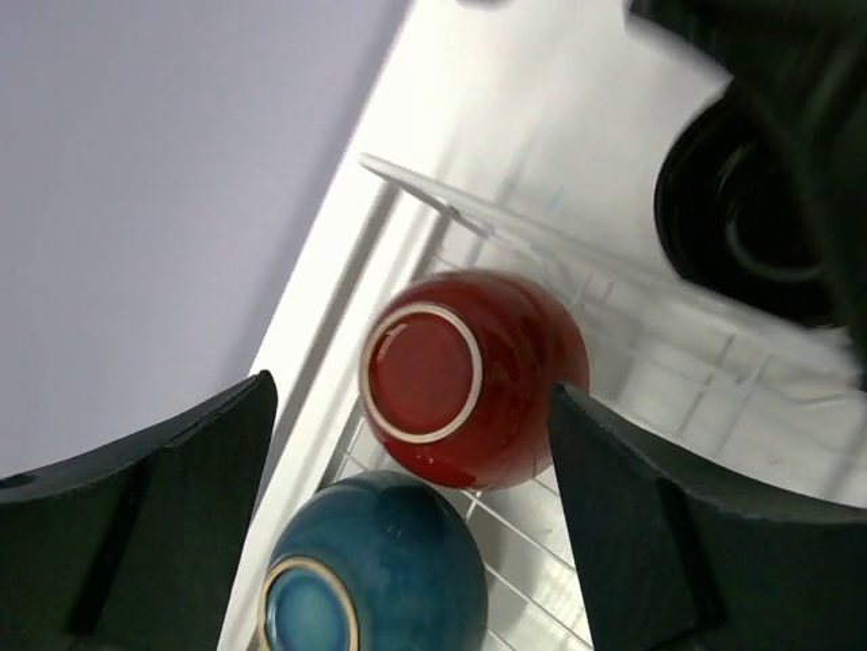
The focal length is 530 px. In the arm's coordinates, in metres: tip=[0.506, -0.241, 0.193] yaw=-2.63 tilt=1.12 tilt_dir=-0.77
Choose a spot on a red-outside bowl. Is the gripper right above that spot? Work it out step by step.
Red-outside bowl: pixel (465, 356)
Going straight down, the gripper lands at: (520, 400)
Error right in the picture ≈ -0.019 m
Error up in the picture ≈ 0.019 m
Picture right, in the arm's axes = (cos(yaw), sin(yaw)) = (cos(-2.63), sin(-2.63)) = (-0.872, -0.490)
Picture up, in the arm's axes = (-sin(yaw), cos(yaw)) = (0.490, -0.872)
Move = error right · picture right + error up · picture up = -0.019 · (-0.872, -0.490) + 0.019 · (0.490, -0.872) = (0.026, -0.007) m
Goal = tip + move = (0.506, -0.241) + (0.026, -0.007) = (0.532, -0.248) m
Length of the move = √(0.026² + (-0.007)²) = 0.027 m
Lined up (within 0.02 m)? 0.027 ≥ 0.02, so no
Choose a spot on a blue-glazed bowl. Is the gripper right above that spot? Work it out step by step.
Blue-glazed bowl: pixel (377, 570)
Going straight down, the gripper lands at: (520, 400)
Error right in the picture ≈ -0.069 m
Error up in the picture ≈ -0.075 m
Picture right, in the arm's axes = (cos(yaw), sin(yaw)) = (cos(-2.63), sin(-2.63)) = (-0.872, -0.490)
Picture up, in the arm's axes = (-sin(yaw), cos(yaw)) = (0.490, -0.872)
Move = error right · picture right + error up · picture up = -0.069 · (-0.872, -0.490) + (-0.075) · (0.490, -0.872) = (0.023, 0.099) m
Goal = tip + move = (0.506, -0.241) + (0.023, 0.099) = (0.529, -0.142) m
Length of the move = √(0.023² + 0.099²) = 0.102 m
Lined up (within 0.02 m)? 0.102 ≥ 0.02, so no
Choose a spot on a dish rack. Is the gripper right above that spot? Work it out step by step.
Dish rack: pixel (748, 389)
Going straight down, the gripper lands at: (520, 400)
Error right in the picture ≈ 0.081 m
Error up in the picture ≈ 0.008 m
Picture right, in the arm's axes = (cos(yaw), sin(yaw)) = (cos(-2.63), sin(-2.63)) = (-0.872, -0.490)
Picture up, in the arm's axes = (-sin(yaw), cos(yaw)) = (0.490, -0.872)
Move = error right · picture right + error up · picture up = 0.081 · (-0.872, -0.490) + 0.008 · (0.490, -0.872) = (-0.067, -0.047) m
Goal = tip + move = (0.506, -0.241) + (-0.067, -0.047) = (0.439, -0.288) m
Length of the move = √((-0.067)² + (-0.047)²) = 0.082 m
Lined up (within 0.02 m)? 0.082 ≥ 0.02, so no
